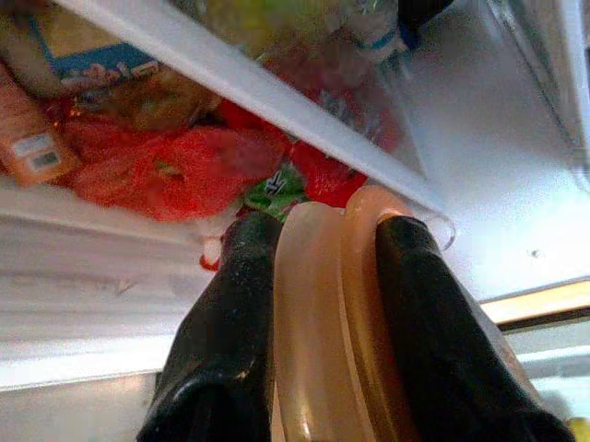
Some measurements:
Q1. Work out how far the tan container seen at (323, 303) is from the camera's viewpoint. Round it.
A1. approximately 7 cm

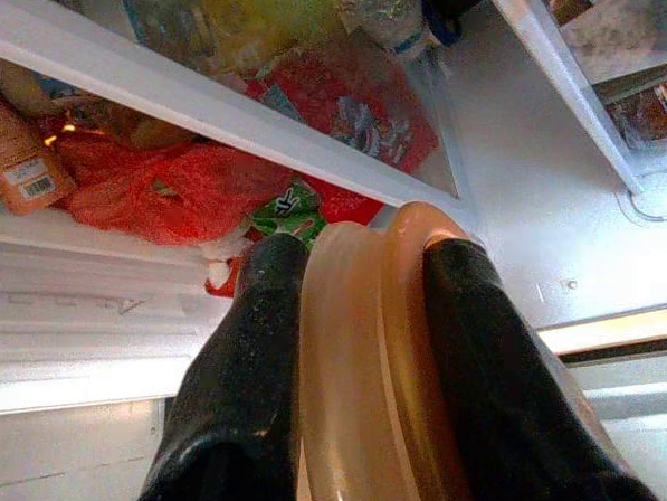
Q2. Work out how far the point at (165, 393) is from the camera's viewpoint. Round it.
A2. approximately 72 cm

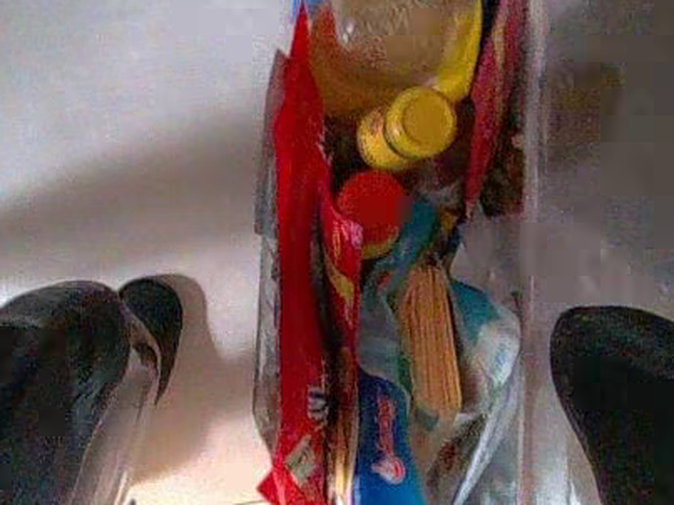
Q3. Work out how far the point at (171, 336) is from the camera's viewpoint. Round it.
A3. approximately 60 cm

